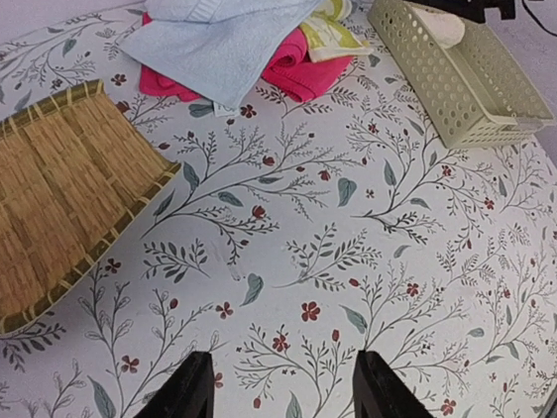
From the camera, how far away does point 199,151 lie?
0.973ft

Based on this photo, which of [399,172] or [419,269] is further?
[399,172]

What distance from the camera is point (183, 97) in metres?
0.313

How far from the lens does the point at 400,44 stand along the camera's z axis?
416 mm

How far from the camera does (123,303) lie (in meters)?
0.228

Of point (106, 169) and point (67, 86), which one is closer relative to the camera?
point (106, 169)

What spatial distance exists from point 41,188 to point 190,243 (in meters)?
0.138

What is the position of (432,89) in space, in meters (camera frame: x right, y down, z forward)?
(0.196, -0.150, 0.380)

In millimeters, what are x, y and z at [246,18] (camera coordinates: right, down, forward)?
(-33, -190, 299)

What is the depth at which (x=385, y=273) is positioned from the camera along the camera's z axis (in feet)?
0.961

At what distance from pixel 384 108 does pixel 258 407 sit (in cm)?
34.6

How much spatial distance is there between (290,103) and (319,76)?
1.90 inches

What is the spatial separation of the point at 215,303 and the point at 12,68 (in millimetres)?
344

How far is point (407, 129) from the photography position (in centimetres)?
38.1

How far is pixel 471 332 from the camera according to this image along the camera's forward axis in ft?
0.950

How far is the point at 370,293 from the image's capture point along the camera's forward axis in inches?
11.07

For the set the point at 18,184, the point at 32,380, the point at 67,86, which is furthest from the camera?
the point at 67,86

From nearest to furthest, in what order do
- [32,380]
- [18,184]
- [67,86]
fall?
[32,380], [18,184], [67,86]

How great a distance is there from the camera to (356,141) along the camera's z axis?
0.350 m

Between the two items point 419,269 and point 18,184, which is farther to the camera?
point 419,269

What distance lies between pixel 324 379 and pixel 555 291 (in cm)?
35.9

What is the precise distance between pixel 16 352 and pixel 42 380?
1.18 inches

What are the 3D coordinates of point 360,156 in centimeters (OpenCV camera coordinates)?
(8.5, -5.4, 34.1)
